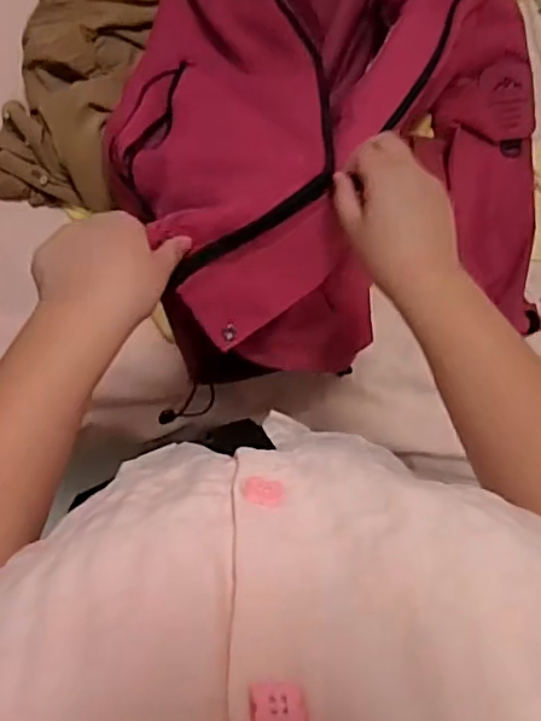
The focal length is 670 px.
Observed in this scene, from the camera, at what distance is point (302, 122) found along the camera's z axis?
59.7 centimetres

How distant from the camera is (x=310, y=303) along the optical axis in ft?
2.013

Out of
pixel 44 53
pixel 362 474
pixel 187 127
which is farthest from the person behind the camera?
pixel 44 53

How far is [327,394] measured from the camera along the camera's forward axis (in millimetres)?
825

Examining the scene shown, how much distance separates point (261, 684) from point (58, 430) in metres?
0.206

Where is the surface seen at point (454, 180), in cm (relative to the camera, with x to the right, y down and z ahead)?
(21.6, -21.2, 77.3)

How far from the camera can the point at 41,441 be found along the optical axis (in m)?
0.360

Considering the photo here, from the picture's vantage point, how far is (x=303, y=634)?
8.52 inches

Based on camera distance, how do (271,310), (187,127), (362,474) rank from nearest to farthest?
(362,474) < (271,310) < (187,127)

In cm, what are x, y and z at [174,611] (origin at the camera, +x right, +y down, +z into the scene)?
(-3.0, 7.8, 21.8)

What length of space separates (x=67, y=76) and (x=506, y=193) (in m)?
0.529

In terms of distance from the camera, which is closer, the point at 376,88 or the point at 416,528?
the point at 416,528

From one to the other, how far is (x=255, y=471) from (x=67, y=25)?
64.4cm

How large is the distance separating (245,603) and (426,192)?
0.295 m

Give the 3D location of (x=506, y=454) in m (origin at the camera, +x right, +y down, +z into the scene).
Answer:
(0.137, 0.054, 0.394)

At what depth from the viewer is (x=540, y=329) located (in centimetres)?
79.8

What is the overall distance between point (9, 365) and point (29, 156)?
1.531 feet

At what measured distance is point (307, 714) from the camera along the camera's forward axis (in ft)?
0.650

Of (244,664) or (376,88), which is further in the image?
(376,88)

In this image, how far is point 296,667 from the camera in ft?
0.684

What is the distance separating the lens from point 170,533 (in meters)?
0.245

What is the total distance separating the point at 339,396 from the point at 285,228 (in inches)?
14.14

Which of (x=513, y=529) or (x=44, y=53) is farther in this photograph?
(x=44, y=53)
